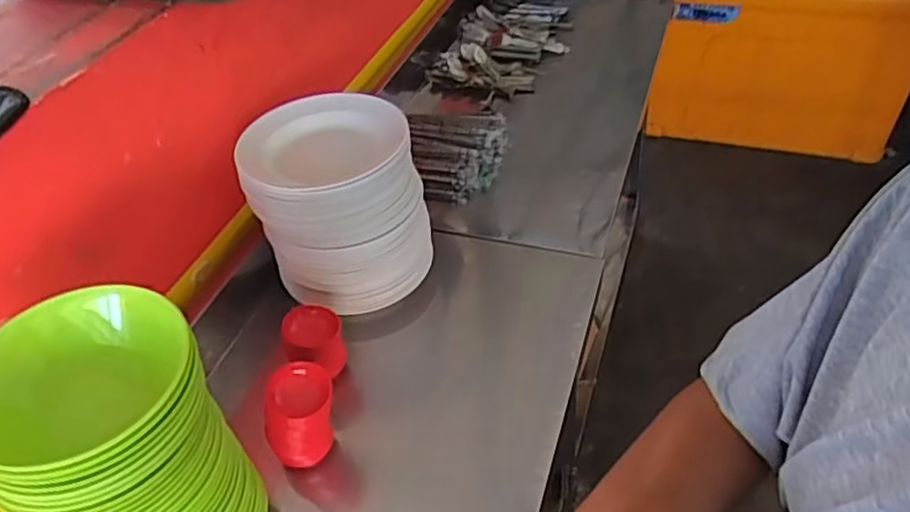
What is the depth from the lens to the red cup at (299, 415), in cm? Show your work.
Edges: (299, 361), (299, 469)
True span across the line of sight ~ 12.3 cm
Span in the image = 469 - 361 = 108 px
Focal length ~ 680 px
Distance = focal length * true span / span in the image = 680 * 12.3 / 108 = 77.4 cm
